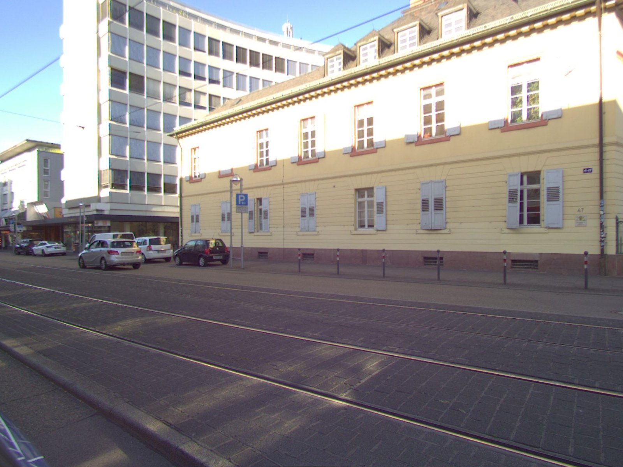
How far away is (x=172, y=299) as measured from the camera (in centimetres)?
903

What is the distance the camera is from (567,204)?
1351cm

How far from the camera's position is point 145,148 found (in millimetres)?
39958

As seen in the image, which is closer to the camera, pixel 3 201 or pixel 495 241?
pixel 495 241

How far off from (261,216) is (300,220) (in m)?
3.73

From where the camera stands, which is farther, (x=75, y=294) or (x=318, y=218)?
(x=318, y=218)

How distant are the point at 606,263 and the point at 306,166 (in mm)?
13720

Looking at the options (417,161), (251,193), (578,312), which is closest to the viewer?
(578,312)

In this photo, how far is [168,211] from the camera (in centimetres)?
4156

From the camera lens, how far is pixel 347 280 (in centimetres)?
1387

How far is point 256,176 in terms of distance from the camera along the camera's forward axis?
23.6 metres

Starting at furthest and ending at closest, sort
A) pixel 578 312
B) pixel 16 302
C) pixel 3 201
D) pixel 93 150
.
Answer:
pixel 3 201 > pixel 93 150 > pixel 16 302 > pixel 578 312

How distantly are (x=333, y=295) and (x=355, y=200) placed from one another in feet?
34.3

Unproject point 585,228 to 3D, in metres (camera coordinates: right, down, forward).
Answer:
(9.29, -0.17, 13.18)

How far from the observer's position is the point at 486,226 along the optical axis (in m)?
15.2

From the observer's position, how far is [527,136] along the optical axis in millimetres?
14249

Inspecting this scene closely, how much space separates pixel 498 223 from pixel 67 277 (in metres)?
16.8

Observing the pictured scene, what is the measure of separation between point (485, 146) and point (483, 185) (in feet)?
4.80

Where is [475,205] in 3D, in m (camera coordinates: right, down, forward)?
(6.51, -1.08, 15.44)

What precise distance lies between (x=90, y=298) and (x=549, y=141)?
15305 mm

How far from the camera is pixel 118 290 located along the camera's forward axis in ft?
35.4

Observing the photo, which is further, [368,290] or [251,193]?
[251,193]

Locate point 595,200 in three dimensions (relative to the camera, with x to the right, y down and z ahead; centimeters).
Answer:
(951, -107, 1299)
